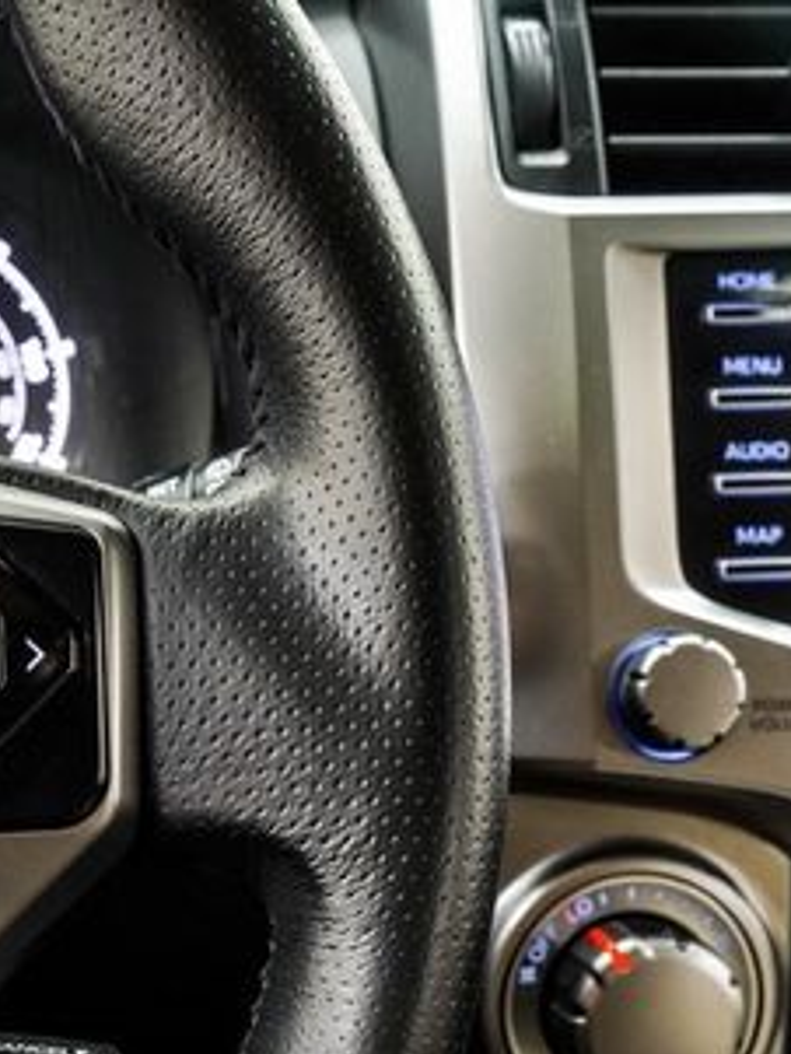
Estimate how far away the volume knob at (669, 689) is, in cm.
45.7
